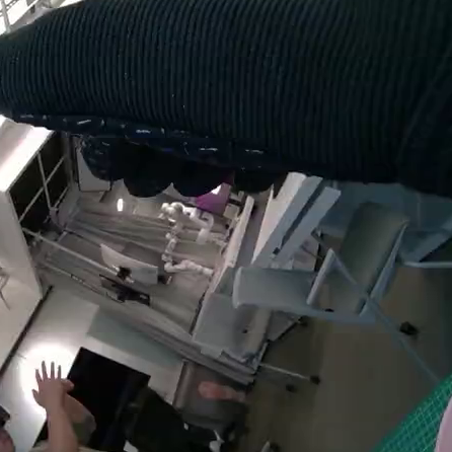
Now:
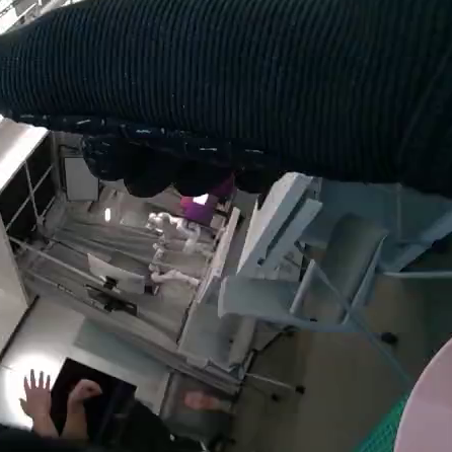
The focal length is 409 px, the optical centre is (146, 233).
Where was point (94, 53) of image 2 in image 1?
moved
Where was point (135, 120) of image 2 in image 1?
on the gripper
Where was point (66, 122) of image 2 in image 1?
on the gripper
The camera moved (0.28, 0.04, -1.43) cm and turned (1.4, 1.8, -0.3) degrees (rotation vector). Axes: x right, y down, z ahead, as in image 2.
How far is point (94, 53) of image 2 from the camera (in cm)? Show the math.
Same point in image 1: it moved, so can't triangulate
Estimated depth ≈ 7.8 cm
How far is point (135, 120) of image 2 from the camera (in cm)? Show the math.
Same point in image 1: it moves with the camera, so can't triangulate
Estimated depth ≈ 8.0 cm
